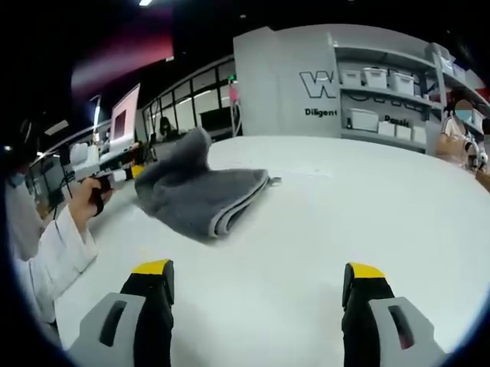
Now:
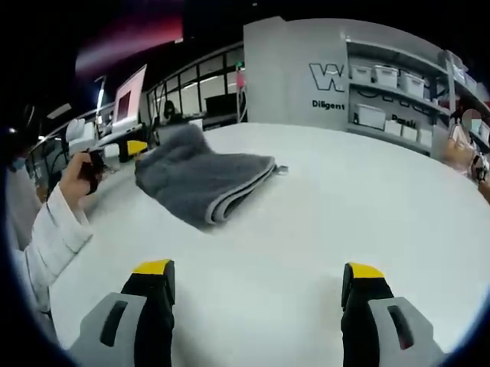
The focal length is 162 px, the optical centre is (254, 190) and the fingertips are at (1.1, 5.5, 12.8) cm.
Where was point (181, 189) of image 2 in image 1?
[183, 206]
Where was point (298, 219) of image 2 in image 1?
[294, 228]
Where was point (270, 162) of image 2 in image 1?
[264, 175]
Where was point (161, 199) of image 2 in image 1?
[163, 217]
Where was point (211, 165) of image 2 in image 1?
[209, 180]
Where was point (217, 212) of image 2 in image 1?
[220, 225]
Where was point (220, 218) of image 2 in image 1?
[223, 231]
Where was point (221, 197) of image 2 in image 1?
[222, 211]
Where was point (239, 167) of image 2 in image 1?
[236, 181]
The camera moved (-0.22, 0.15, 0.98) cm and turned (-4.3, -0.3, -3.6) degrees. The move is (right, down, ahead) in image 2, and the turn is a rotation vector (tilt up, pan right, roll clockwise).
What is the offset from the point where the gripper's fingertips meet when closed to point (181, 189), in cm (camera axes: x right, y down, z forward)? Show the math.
Same point in image 1: (183, 206)
Lens distortion: small
Corrected for the turn = (183, 206) rotated by (4.3, 0.3, 3.6) degrees = (184, 189)
Shift in x = 184 - 181 = 3 px, too small to triangulate
Depth by eye ≈ 22.8 cm
Right of the camera ≈ -11.0 cm
Down from the camera ≈ 0.0 cm
From the fingertips = (right, down, depth) - fingertips = (-11.0, 0.0, 22.8) - (1.1, 5.5, 12.8) = (-12.1, -5.5, 10.0) cm
If I closed now, would that point be between the fingertips? no
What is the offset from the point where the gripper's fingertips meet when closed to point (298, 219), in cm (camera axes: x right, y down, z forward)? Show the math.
Same point in image 1: (294, 228)
Lens distortion: small
Corrected for the turn = (294, 228) rotated by (4.3, 0.3, 3.6) degrees = (292, 218)
Shift in x = 292 - 298 = -6 px, too small to triangulate
Depth by eye ≈ 19.3 cm
Right of the camera ≈ 5.5 cm
Down from the camera ≈ 3.6 cm
From the fingertips = (right, down, depth) - fingertips = (5.5, 3.6, 19.3) - (1.1, 5.5, 12.8) = (4.4, -1.9, 6.5) cm
If I closed now, would that point be between the fingertips? no
